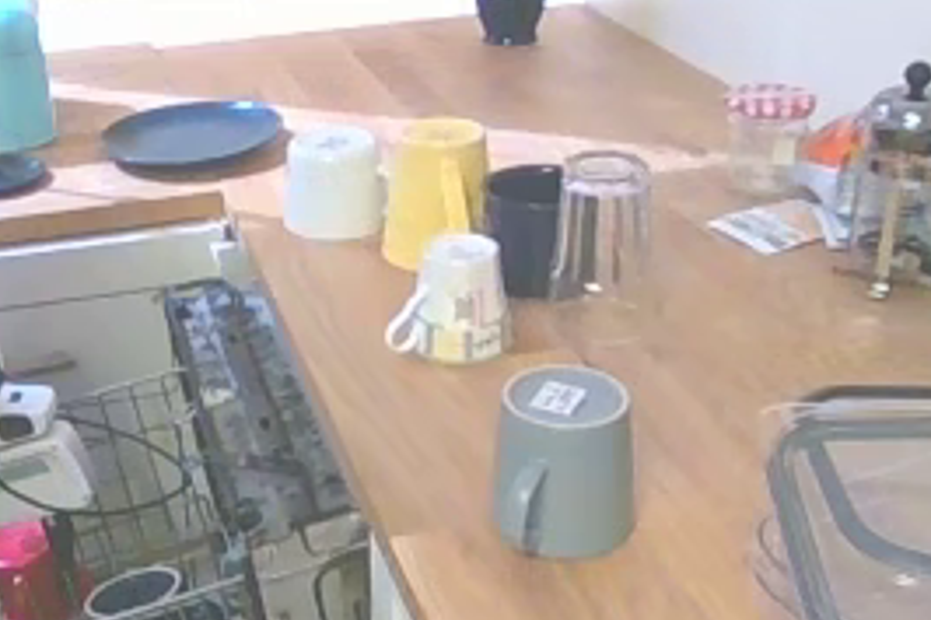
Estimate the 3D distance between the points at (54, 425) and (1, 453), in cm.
5.0
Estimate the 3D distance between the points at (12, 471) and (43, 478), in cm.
2.8
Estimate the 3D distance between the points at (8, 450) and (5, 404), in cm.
3.9
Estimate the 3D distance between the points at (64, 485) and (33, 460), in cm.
3.5
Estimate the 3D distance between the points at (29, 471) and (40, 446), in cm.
2.9
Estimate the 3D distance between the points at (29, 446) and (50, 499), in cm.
5.5
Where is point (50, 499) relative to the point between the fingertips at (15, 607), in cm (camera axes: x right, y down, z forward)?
4.0, -10.8, -5.1
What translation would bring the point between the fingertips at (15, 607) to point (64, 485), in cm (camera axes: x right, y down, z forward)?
5.3, -12.1, -5.5
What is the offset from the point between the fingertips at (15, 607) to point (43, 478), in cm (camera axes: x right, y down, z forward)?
3.5, -12.7, -5.6
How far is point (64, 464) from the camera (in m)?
1.178
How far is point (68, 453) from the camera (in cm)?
117.9
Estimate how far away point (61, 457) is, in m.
1.176
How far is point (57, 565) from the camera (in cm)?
121.8
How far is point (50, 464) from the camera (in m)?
1.183
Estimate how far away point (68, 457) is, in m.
1.178
